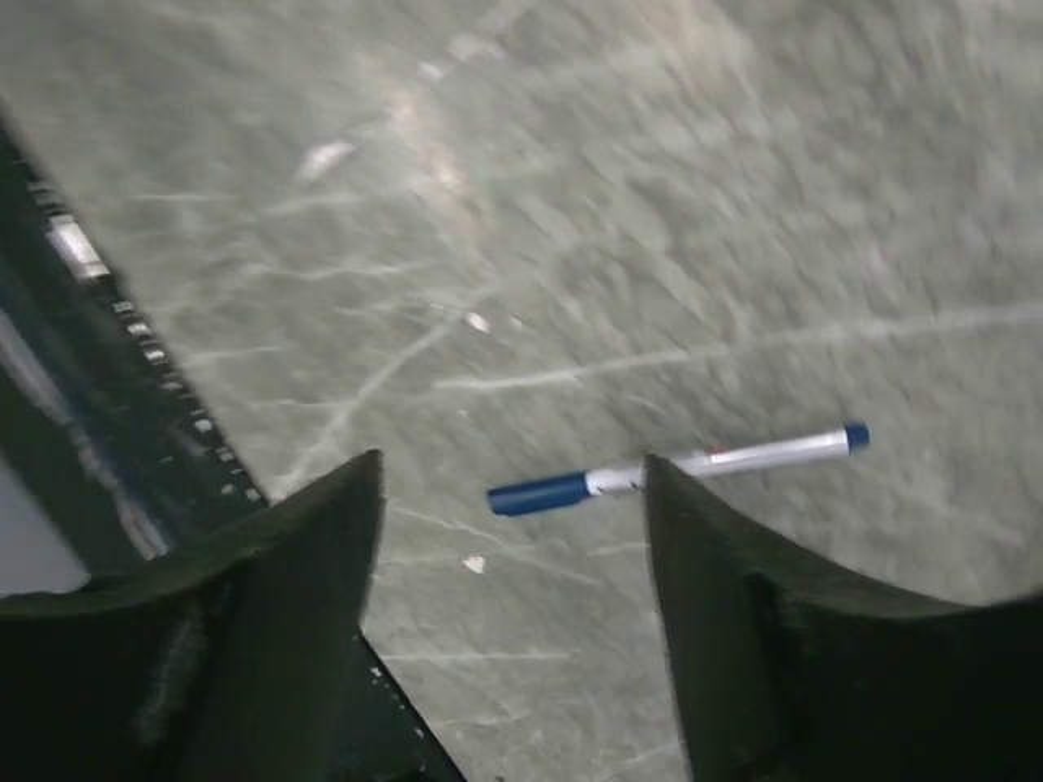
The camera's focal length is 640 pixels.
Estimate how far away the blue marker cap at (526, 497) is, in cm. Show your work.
True size ≈ 4.1 cm
Endpoints: (490, 505), (586, 486)
Apparent size = sqrt((586 - 490)^2 + (505 - 486)^2) = 98 px
Depth = focal length * true size / apparent size = 640 * 4.1 / 98 = 26.8 cm
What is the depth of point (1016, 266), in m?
0.21
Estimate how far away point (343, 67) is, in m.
0.24
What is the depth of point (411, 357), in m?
0.26
